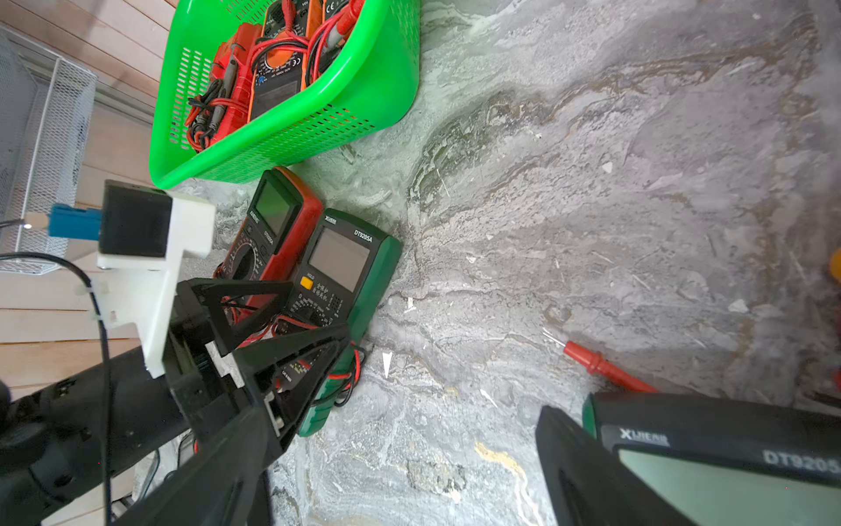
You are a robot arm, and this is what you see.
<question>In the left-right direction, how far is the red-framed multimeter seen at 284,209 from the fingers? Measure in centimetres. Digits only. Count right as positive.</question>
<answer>-12</answer>
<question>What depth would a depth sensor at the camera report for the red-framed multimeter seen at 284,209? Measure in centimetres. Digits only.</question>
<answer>30</answer>
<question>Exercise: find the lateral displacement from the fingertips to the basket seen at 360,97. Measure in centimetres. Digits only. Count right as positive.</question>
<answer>-3</answer>
